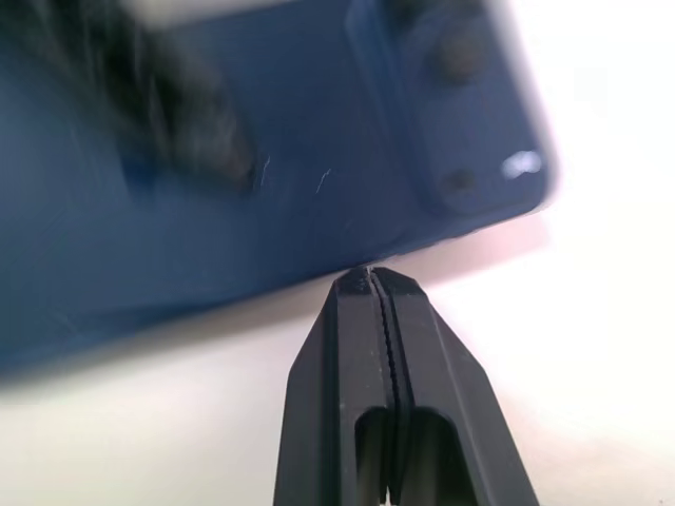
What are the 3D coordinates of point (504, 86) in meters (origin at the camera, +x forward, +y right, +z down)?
(0.111, 0.046, -0.044)

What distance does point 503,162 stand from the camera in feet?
0.353

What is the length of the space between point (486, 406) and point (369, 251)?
0.051m

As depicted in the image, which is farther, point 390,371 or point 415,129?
point 415,129

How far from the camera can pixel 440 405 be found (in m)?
0.058

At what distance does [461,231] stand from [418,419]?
0.211ft

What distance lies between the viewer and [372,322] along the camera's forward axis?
0.232 ft

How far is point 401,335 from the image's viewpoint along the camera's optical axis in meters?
0.067

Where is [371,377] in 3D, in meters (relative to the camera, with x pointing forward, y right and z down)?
(0.061, 0.006, 0.018)

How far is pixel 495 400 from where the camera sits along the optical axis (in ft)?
0.206

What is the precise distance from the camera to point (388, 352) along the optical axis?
0.067m

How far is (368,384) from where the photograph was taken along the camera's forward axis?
6.0 cm

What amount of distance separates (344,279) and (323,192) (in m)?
0.027

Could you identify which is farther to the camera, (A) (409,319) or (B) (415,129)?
(B) (415,129)

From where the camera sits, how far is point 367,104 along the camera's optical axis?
10.0 centimetres

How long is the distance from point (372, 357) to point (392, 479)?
0.019m

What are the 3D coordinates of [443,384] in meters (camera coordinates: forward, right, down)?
(0.061, 0.016, 0.019)

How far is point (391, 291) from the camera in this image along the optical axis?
0.256ft
